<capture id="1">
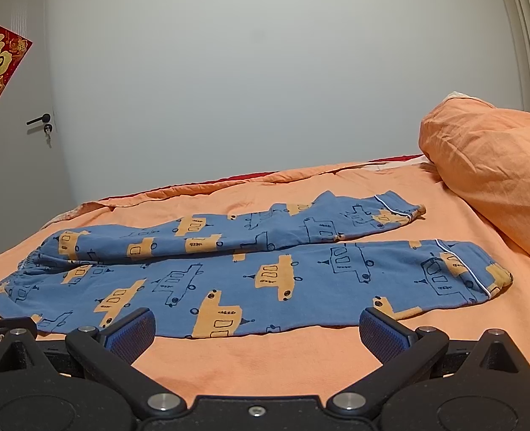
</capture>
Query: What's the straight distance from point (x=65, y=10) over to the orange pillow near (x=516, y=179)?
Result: approximately 7.4 feet
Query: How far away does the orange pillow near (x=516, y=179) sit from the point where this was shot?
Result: approximately 1.0 feet
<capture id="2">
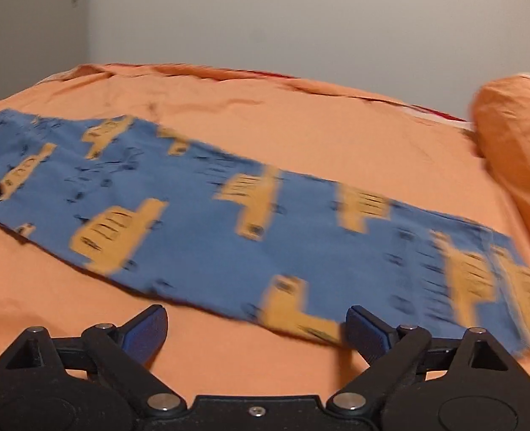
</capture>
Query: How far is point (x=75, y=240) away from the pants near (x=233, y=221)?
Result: approximately 0.4 feet
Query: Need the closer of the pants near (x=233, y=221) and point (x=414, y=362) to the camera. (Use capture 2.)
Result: point (x=414, y=362)
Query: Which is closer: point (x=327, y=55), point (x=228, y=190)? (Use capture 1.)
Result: point (x=228, y=190)
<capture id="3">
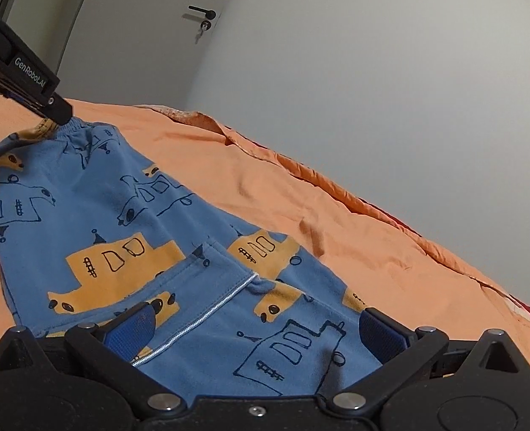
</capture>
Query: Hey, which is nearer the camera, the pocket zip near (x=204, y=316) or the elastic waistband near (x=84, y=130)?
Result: the pocket zip
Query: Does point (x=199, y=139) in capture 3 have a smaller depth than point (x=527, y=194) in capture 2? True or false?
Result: false
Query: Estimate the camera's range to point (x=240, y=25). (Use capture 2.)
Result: approximately 4.5 feet
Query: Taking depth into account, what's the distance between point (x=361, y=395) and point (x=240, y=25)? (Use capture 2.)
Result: approximately 5.4 feet
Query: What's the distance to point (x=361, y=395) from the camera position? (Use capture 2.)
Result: approximately 0.2 feet
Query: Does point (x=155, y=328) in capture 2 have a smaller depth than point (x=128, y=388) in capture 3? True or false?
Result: false
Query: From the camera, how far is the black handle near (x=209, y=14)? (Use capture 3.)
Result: approximately 4.7 feet
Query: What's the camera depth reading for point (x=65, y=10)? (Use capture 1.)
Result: approximately 4.5 feet
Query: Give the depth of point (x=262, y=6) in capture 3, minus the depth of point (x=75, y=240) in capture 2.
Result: 4.1 feet
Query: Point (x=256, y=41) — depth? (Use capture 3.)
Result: approximately 4.9 feet
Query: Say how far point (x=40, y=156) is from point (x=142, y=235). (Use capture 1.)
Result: approximately 5.3 feet
